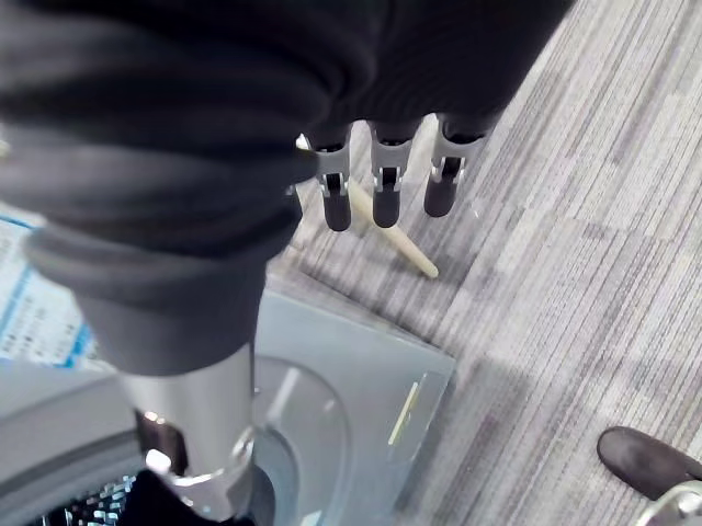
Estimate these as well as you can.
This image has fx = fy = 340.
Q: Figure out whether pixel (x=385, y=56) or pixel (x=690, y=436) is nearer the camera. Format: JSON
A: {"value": "pixel (x=385, y=56)"}
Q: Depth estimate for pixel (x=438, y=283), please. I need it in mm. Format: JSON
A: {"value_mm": 646}
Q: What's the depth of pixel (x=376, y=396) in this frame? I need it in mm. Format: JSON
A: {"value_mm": 368}
